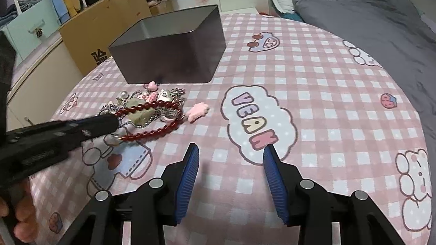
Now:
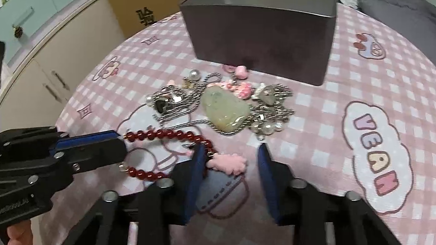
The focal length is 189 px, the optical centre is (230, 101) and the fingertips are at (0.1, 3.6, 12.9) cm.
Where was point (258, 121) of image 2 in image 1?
[160, 114]
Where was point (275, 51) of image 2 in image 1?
[174, 66]
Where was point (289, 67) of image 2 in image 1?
[184, 75]
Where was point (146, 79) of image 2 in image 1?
[95, 105]
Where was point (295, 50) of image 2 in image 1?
[184, 62]
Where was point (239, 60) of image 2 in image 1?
[152, 78]
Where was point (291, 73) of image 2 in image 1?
[186, 79]
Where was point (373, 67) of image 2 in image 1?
[261, 57]
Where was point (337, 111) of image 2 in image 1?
[218, 96]
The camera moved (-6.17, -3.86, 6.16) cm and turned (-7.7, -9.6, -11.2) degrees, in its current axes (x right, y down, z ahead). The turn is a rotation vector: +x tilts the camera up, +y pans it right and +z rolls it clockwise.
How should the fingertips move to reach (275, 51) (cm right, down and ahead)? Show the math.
Same point in image 1: (174, 66)
Lens distortion: too large to triangulate
Depth by eye ≈ 15.0 cm
Right of the camera ≈ 3.8 cm
Down from the camera ≈ -4.2 cm
From the fingertips = (right, down, depth) - fingertips = (3.8, -4.2, 15.0) - (0.1, 3.6, 12.9) = (3.7, -7.8, 2.1) cm
Would closing now pinch that exact spot? no
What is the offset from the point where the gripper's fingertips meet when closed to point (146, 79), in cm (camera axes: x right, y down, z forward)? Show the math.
Same point in image 1: (95, 105)
Lens distortion: too large to triangulate
Depth by eye ≈ 19.7 cm
Right of the camera ≈ -9.4 cm
Down from the camera ≈ -2.5 cm
From the fingertips = (right, down, depth) - fingertips = (-9.4, -2.5, 19.7) - (0.1, 3.6, 12.9) = (-9.5, -6.1, 6.8) cm
Would closing now pinch that exact spot? no
